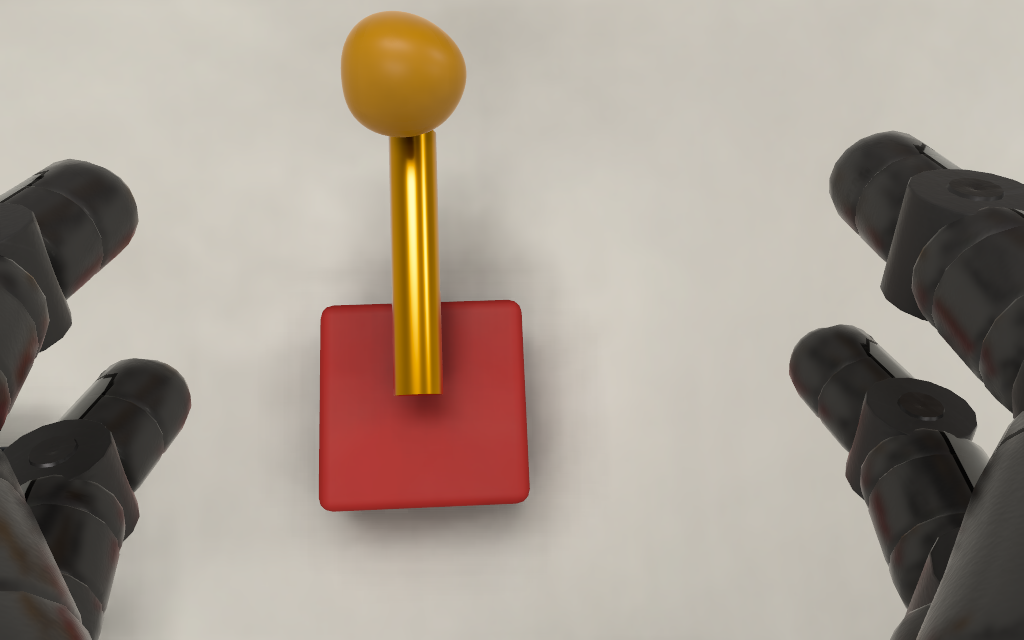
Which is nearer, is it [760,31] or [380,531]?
[380,531]

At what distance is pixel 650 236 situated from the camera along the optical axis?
1.371 ft

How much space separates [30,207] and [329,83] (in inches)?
13.59

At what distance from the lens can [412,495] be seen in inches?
13.03

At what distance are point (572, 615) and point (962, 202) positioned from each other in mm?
317

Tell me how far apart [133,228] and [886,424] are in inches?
4.72

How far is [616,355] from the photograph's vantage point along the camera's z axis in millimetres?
403

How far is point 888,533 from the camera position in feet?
0.363

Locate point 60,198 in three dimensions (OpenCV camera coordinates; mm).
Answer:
(-63, -17, 110)

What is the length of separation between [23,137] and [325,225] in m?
0.168

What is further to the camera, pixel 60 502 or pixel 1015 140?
pixel 1015 140

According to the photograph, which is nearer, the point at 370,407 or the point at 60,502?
the point at 60,502

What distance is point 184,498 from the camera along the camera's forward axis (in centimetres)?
38.0

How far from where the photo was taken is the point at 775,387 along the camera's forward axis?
1.321 feet

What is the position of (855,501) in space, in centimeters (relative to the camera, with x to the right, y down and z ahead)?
(17.1, 9.0, 39.2)

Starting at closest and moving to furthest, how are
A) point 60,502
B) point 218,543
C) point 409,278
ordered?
point 60,502 → point 409,278 → point 218,543

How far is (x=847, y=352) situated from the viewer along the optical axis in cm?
13.7

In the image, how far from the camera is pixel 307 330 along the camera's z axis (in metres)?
0.400

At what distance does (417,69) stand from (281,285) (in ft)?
0.544

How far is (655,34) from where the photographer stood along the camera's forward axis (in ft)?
1.456

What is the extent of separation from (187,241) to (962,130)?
0.424 m

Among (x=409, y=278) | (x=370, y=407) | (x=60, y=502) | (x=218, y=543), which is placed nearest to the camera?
(x=60, y=502)

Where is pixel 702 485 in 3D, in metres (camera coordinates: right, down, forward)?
(0.094, 0.082, 0.391)
